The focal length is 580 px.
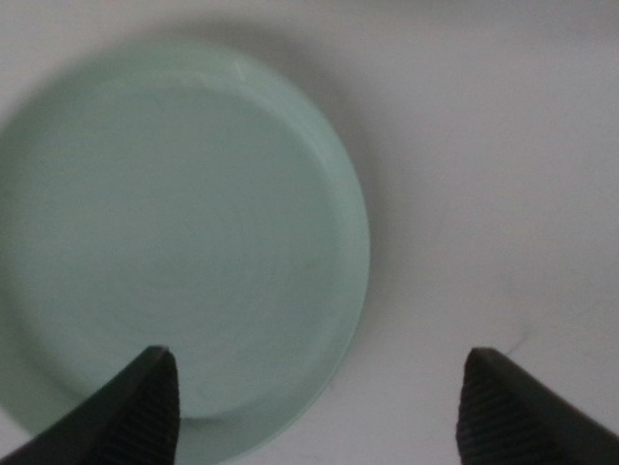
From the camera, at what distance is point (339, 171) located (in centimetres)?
25.2

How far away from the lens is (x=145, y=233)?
10.20 inches

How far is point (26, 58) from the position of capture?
0.895 ft

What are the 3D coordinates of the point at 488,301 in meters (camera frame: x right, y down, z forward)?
(0.073, 0.028, 0.245)

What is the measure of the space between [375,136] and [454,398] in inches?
4.52

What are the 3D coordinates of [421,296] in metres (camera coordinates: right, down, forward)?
(0.047, 0.027, 0.247)

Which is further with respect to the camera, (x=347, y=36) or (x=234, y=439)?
(x=347, y=36)

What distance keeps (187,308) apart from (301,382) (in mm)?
59

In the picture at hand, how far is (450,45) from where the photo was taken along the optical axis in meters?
0.256

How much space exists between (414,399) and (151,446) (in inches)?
6.44

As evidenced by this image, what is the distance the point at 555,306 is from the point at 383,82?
11.8 cm

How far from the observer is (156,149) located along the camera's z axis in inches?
10.31

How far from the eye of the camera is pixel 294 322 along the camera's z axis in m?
0.250

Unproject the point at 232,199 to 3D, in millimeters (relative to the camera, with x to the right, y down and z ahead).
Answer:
(-34, -15, 257)

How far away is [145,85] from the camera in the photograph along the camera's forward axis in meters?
0.265

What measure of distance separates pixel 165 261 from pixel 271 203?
5.4 cm

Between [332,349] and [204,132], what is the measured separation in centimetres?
11.1

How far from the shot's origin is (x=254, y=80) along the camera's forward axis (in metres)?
0.260

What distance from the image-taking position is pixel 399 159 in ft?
0.831
